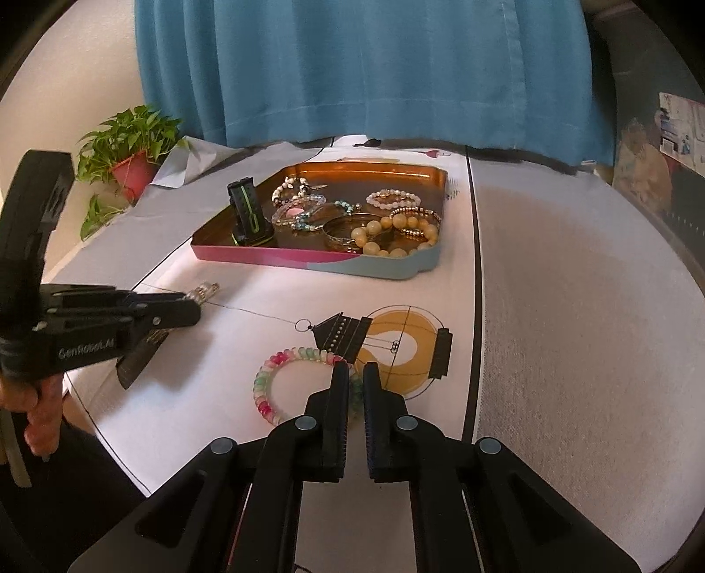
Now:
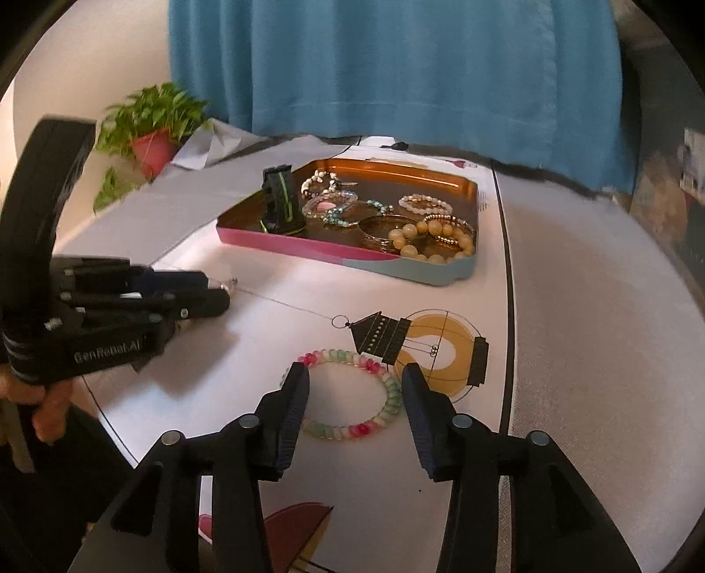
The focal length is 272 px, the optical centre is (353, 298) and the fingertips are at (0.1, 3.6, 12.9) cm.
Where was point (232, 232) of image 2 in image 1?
[206, 248]
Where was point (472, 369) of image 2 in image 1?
[434, 362]
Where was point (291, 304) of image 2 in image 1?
[258, 312]
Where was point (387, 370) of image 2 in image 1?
[351, 367]
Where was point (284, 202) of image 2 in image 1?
[249, 214]
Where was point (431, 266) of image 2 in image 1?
[392, 261]
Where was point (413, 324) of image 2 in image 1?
[374, 321]
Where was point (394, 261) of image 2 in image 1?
[355, 260]
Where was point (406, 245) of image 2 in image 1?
[368, 242]
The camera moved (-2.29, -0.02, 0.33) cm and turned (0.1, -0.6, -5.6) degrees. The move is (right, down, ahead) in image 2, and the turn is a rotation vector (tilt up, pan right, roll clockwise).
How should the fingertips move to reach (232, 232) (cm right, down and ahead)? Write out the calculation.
Same point in image 1: (206, 248)
Lens distortion: too large to triangulate
Depth ≈ 22.9 cm
Right of the camera ≈ -11.2 cm
Down from the camera ≈ -6.1 cm
Offset = (right, down, depth) - fingertips = (-11.2, -6.1, 22.9) - (0.1, 3.6, 12.9) = (-11.3, -9.7, 10.0) cm
Would closing now pinch that exact spot? no
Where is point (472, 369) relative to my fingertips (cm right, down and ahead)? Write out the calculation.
Same point in image 1: (434, 362)
Lens distortion: too large to triangulate
Depth ≈ 13.1 cm
Right of the camera ≈ 6.3 cm
Down from the camera ≈ 3.8 cm
Offset = (right, down, depth) - fingertips = (6.3, 3.8, 13.1) - (0.1, 3.6, 12.9) = (6.2, 0.2, 0.2) cm
Would closing now pinch that exact spot? no
